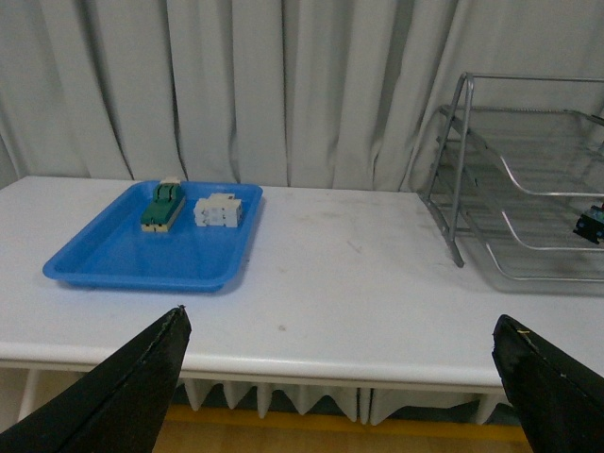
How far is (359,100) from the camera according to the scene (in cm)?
66.7

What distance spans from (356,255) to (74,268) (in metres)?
0.41

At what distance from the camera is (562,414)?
0.246 ft

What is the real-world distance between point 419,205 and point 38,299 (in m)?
0.65

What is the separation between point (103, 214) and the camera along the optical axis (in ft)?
2.05

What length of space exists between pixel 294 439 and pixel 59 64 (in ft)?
3.37

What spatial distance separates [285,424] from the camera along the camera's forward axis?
1071 millimetres

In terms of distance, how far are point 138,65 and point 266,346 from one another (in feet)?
1.75

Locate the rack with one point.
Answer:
[528,180]

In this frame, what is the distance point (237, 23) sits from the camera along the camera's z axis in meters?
0.59

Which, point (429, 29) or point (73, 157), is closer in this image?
point (429, 29)

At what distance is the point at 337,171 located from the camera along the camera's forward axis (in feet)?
2.45

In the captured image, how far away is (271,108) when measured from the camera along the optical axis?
66.8 cm

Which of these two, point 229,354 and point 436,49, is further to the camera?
point 436,49

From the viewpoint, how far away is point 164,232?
25.20 inches

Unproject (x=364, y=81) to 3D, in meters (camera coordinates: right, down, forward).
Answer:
(0.109, -0.260, 0.650)

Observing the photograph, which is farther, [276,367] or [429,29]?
[429,29]

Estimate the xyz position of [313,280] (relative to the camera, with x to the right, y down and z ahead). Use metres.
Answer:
(0.017, 0.069, 0.533)
